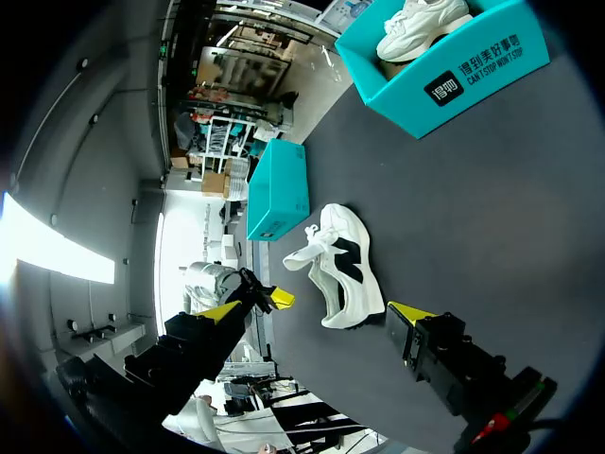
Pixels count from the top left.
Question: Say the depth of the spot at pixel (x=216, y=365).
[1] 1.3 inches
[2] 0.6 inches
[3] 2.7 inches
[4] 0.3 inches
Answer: [3]

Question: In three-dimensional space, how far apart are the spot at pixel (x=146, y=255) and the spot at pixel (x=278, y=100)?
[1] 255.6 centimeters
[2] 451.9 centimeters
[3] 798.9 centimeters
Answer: [2]

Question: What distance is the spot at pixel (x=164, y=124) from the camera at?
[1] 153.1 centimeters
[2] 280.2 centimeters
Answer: [2]

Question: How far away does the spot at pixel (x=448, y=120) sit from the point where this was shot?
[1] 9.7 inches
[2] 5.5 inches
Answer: [1]

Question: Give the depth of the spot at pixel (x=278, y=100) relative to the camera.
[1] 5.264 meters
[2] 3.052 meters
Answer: [2]

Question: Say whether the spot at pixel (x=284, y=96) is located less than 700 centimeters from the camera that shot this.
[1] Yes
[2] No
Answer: [1]

